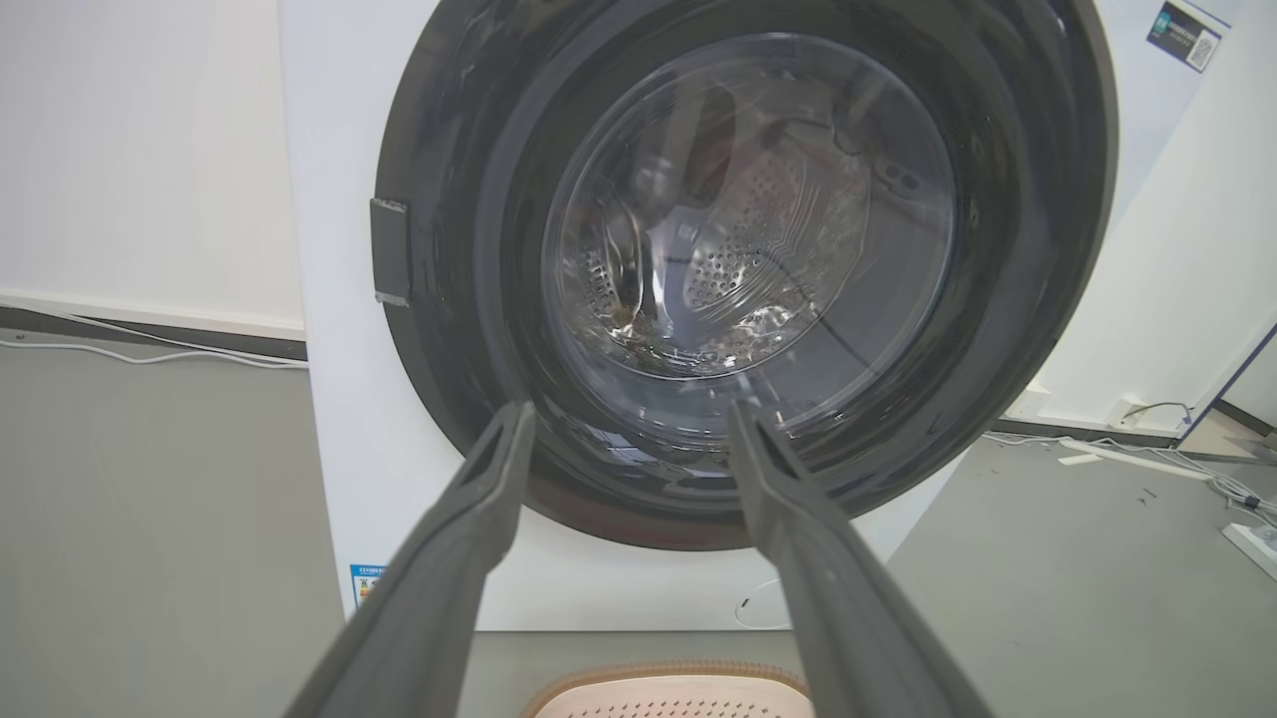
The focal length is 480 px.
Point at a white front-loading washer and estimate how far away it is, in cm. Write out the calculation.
Position in the image: (755, 200)
Edge pixels: (305, 315), (1067, 315)
Apparent size = 1067 - 305 = 762 px
True size ~ 53.6 cm
Depth = focal length * true size / apparent size = 480 * 53.6 / 762 = 33.8 cm
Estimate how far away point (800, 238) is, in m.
0.37
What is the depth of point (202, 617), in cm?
50.8
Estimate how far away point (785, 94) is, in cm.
29.5
